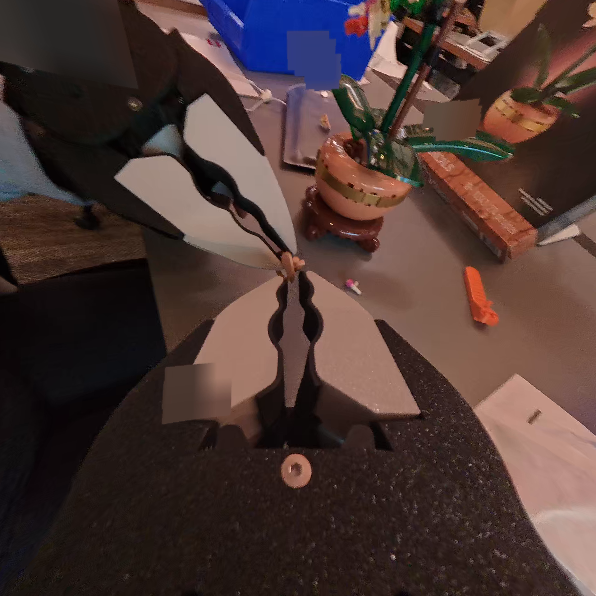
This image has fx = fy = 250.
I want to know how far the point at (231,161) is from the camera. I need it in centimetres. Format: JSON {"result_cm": 13.3}
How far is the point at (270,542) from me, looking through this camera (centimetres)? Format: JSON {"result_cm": 4.1}
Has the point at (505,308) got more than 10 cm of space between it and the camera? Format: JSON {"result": true}
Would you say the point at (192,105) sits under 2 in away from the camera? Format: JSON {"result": false}
